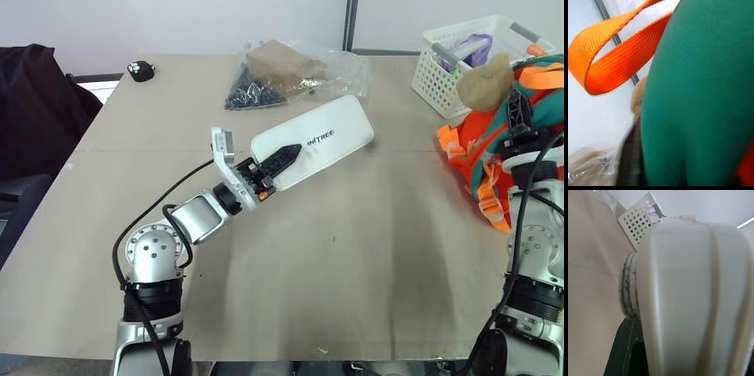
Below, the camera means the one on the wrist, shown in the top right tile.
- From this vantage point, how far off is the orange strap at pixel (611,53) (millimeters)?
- 85 millimeters
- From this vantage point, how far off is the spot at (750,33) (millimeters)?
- 59 millimeters
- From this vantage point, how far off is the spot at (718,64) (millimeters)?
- 61 millimeters
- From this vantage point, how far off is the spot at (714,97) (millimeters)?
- 62 millimeters
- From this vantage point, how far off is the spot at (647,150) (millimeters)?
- 62 millimeters
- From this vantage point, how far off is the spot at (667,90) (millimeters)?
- 59 millimeters
